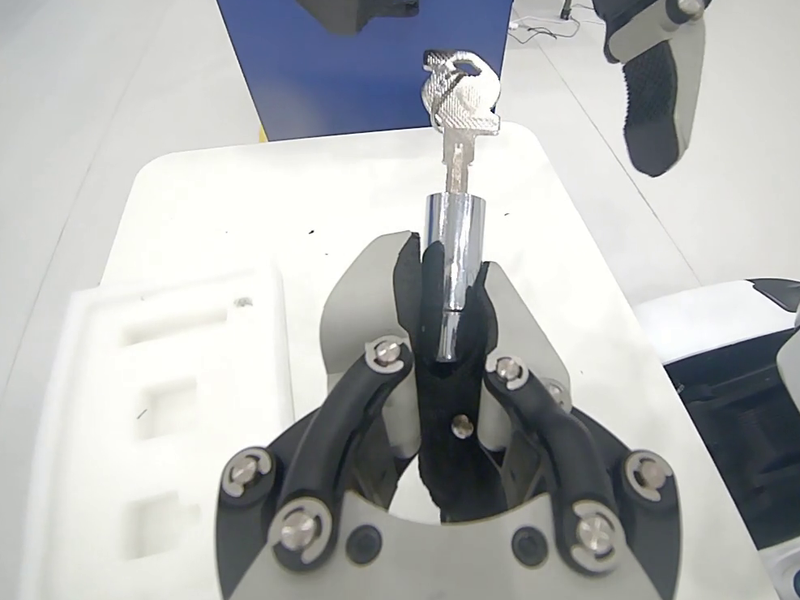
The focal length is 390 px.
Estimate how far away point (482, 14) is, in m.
0.55
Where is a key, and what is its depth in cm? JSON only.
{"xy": [460, 91], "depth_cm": 12.6}
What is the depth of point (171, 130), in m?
1.51
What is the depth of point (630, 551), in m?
0.06
